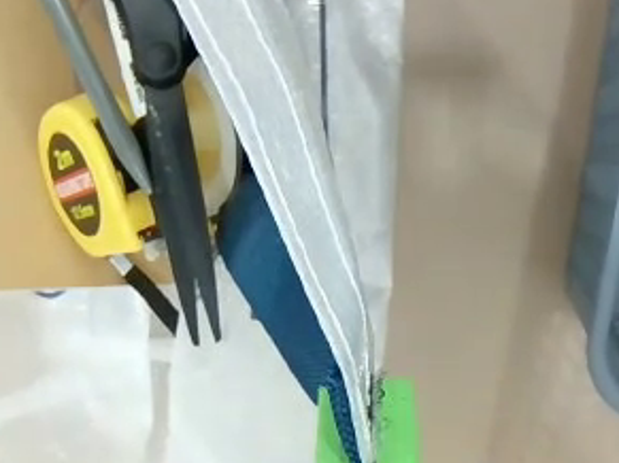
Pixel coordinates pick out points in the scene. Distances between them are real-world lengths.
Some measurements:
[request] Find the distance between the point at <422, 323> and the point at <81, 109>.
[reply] 19.5 centimeters
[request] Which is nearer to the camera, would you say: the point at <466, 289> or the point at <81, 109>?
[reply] the point at <81, 109>
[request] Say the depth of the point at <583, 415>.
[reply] 36.1 centimeters
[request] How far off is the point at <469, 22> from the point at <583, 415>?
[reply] 20.1 centimeters
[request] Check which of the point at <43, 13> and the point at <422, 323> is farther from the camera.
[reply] the point at <422, 323>
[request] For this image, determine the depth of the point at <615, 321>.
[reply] 34.9 centimeters
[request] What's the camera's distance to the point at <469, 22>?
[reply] 34.9 centimeters
